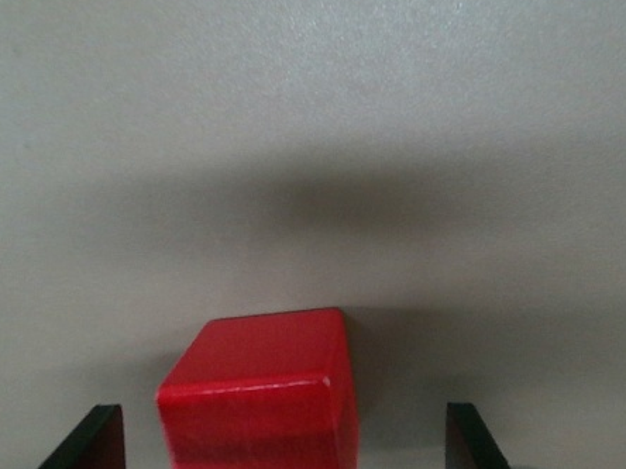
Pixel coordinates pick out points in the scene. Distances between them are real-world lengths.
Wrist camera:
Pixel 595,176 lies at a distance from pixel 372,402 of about 104mm.
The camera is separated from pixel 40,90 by 177mm.
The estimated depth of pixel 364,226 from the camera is 178mm.
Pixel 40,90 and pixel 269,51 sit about 77mm from each other.
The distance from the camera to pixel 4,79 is 177mm.
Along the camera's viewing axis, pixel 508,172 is 169mm out.
